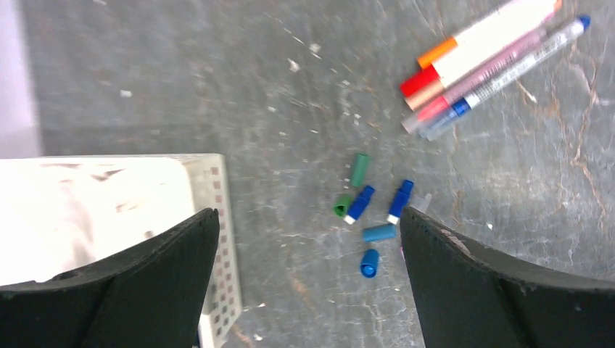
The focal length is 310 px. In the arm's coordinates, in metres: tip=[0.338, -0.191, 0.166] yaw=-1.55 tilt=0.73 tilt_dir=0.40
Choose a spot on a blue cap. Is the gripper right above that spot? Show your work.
Blue cap: at (368, 268)
Going straight down, the gripper lands at: (360, 162)
Offset right in the image ≈ 0.011 m
Offset up in the image ≈ -0.094 m
Image right, in the arm's axes = (cos(yaw), sin(yaw)) = (cos(-1.55), sin(-1.55)) = (0.021, -1.000)
Image up, in the arm's axes = (-sin(yaw), cos(yaw)) = (1.000, 0.021)
Move = offset right × image right + offset up × image up = 0.011 × (0.021, -1.000) + (-0.094) × (1.000, 0.021) = (-0.094, -0.013) m
Goal = tip + move = (0.338, -0.191) + (-0.094, -0.013) = (0.244, -0.204) m
Length of the move = √((-0.094)² + (-0.013)²) = 0.095 m
Lined up (within 0.02 m)? 0.095 ≥ 0.02, so no
